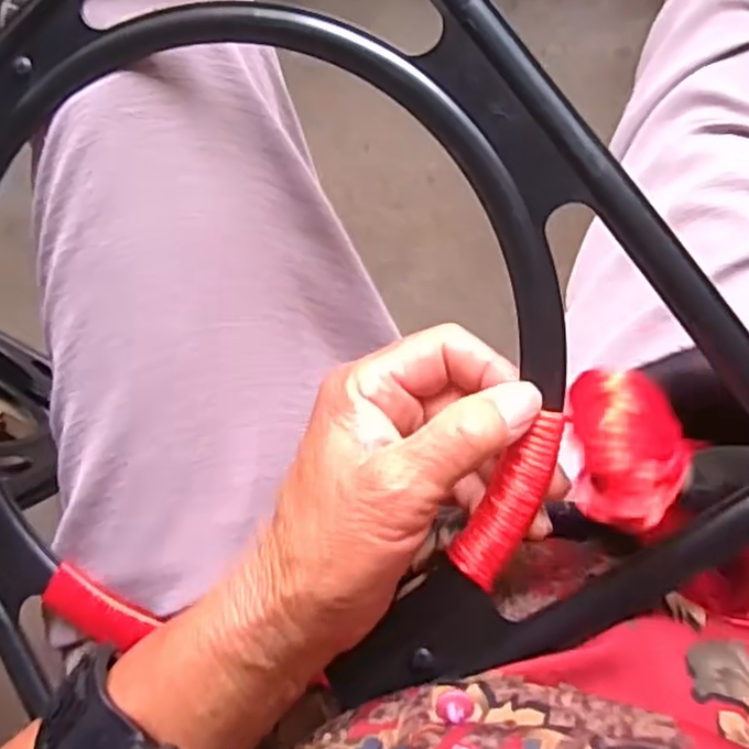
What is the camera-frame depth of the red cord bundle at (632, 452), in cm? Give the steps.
Edge pixels: (633, 370), (634, 535)
Real size across the view ≈ 5.5 cm
Apparent size = √((634 - 633)² + (535 - 370)²) = 165 px
Focal length ≈ 760 px
Distance from the camera = focal length · real size / apparent size = 760 · 5.5 / 165 = 25.3 cm
